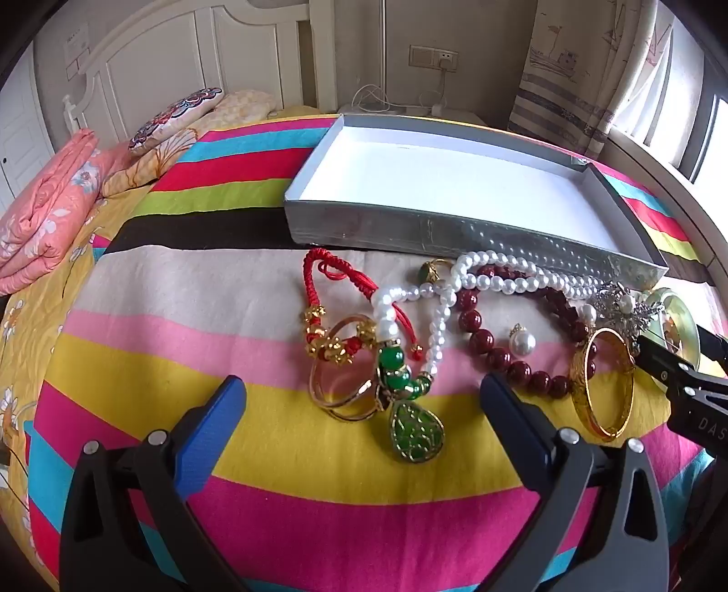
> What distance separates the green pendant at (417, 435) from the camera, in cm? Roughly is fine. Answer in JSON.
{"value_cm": 9}
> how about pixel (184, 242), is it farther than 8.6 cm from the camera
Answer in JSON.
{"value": true}
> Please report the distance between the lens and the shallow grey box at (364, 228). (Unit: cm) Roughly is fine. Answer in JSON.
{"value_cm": 15}
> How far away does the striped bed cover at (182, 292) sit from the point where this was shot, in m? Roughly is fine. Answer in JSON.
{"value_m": 0.15}
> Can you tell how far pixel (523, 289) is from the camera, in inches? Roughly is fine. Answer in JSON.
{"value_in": 5}
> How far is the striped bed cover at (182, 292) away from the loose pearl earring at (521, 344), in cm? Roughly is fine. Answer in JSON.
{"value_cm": 19}
